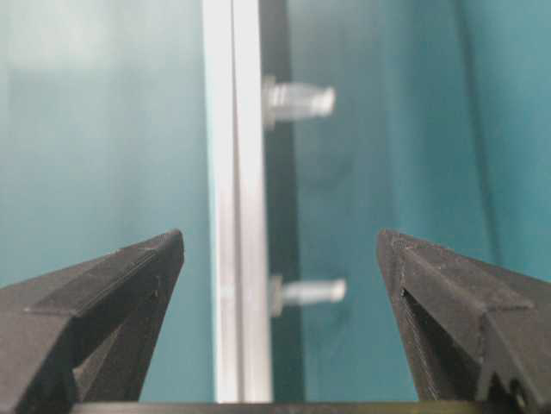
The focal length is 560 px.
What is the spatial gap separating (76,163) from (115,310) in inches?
11.95

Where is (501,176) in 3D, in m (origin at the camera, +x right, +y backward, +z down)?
(0.158, -0.385, -0.027)

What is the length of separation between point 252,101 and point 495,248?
0.617 feet

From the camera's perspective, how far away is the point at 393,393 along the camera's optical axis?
1.167ft

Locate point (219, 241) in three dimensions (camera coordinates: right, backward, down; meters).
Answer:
(-0.031, -0.330, 0.016)

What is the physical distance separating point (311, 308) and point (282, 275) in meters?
0.028

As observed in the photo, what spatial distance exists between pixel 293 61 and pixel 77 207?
0.600ft

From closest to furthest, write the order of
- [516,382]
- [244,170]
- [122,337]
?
[516,382], [122,337], [244,170]

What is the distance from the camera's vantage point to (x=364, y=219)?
1.246 ft

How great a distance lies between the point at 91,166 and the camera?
15.25 inches

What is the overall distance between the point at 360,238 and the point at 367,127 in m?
0.080

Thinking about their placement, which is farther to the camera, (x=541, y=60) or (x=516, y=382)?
(x=541, y=60)

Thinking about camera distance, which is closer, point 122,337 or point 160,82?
point 122,337

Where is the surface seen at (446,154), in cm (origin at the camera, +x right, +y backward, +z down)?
(12.1, -39.0, -4.2)

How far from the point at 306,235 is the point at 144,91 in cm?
15.5

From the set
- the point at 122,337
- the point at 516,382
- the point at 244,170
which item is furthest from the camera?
the point at 244,170

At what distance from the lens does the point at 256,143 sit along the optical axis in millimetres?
360

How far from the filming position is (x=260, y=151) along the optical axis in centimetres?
35.9

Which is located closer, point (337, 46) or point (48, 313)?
point (48, 313)

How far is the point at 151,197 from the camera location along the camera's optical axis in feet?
1.257

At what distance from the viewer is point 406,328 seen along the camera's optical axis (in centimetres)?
12.9

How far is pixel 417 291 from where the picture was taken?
0.119 metres

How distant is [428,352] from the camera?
0.399 feet
